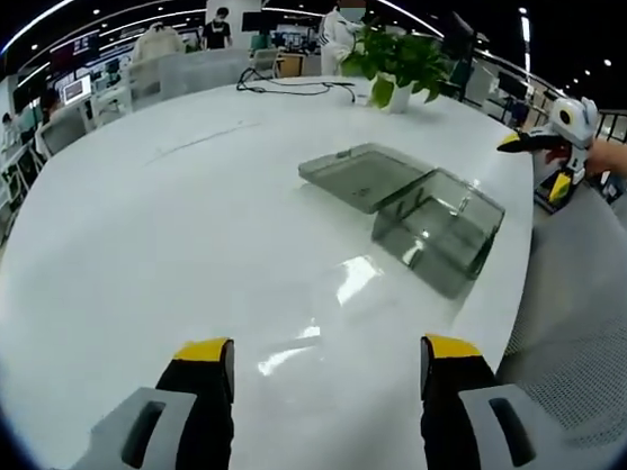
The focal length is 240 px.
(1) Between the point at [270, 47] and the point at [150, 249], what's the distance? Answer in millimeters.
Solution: Around 3776 mm.
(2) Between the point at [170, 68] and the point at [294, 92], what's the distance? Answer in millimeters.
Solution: Around 676 mm.
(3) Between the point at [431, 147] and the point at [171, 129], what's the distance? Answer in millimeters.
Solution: Around 617 mm.
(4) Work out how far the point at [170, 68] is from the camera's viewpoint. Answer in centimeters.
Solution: 75.6 cm from the camera.
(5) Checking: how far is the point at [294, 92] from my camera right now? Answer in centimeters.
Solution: The depth is 73.4 cm.
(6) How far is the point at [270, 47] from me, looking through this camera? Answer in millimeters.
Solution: Maybe 2685 mm.
